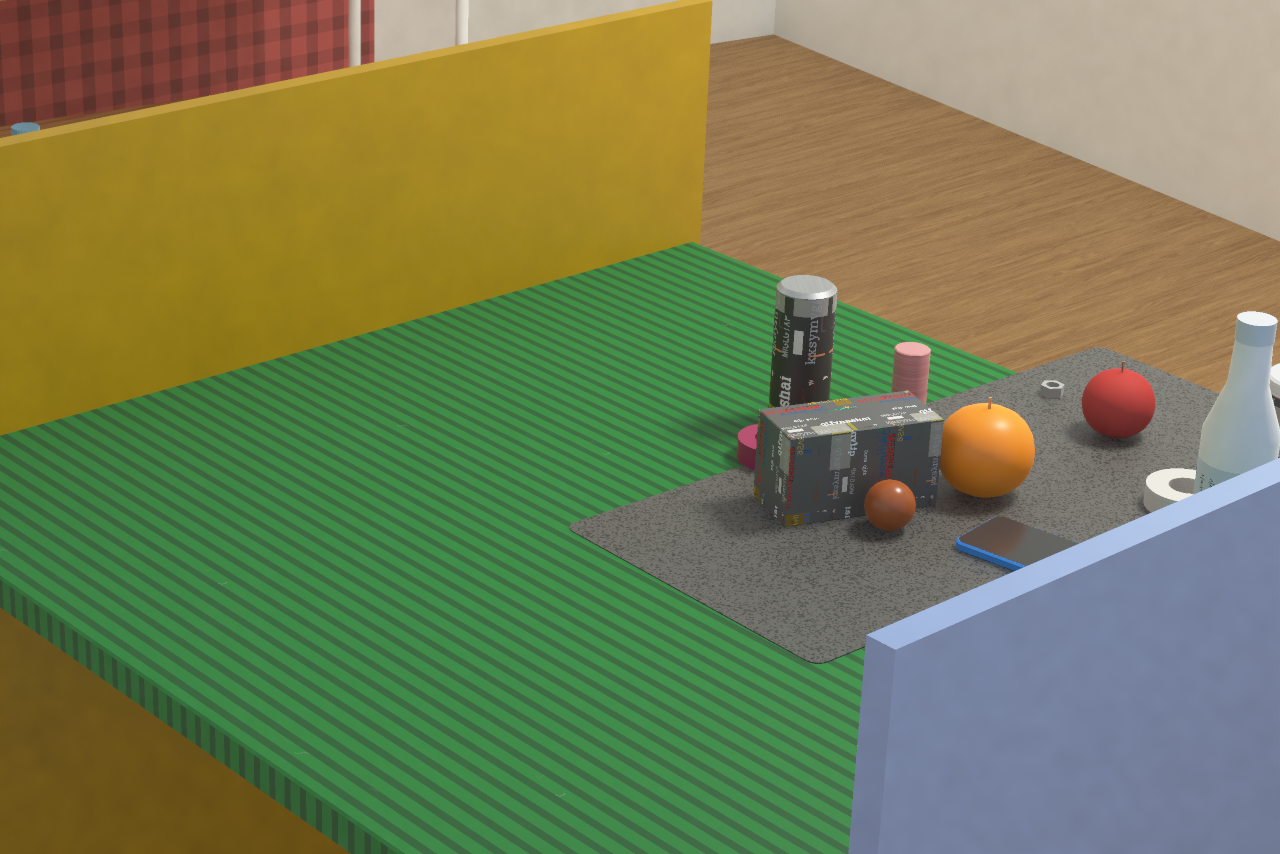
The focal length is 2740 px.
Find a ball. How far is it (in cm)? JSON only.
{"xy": [889, 505], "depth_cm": 221.7}
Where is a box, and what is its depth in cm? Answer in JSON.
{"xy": [844, 455], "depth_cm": 223.5}
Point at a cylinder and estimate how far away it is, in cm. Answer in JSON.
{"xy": [911, 369], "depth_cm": 243.0}
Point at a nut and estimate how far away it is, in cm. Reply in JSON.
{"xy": [1052, 389], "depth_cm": 250.7}
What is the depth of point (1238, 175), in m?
5.188
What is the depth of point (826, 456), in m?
2.229
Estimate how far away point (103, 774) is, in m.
2.551
